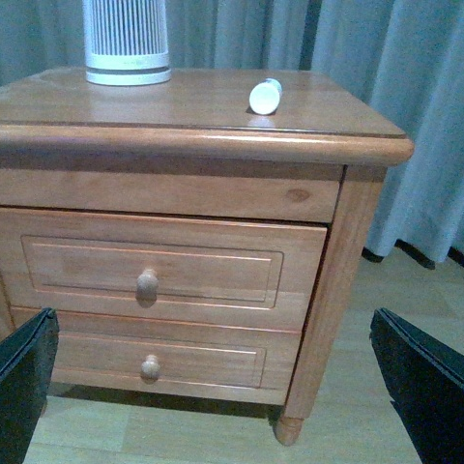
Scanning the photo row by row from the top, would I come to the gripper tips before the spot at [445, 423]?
Yes.
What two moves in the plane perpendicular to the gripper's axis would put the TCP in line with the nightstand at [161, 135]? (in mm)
In the gripper's frame, pointing the fingers straight at the nightstand at [161, 135] calls for a shift of 26 mm to the left and 25 mm down.
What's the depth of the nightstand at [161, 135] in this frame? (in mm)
Measured from the camera, the nightstand at [161, 135] is 345 mm away.
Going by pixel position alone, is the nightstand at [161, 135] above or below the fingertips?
The nightstand at [161, 135] appears above the fingertips in the frame.
